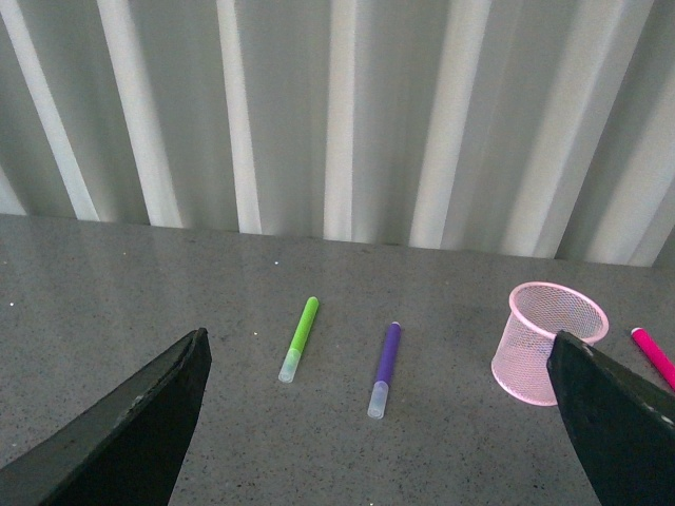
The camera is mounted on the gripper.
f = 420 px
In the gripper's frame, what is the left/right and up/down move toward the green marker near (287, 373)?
left: 6.1 centimeters; down: 25.5 centimeters
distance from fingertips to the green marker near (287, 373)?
35.9 centimeters
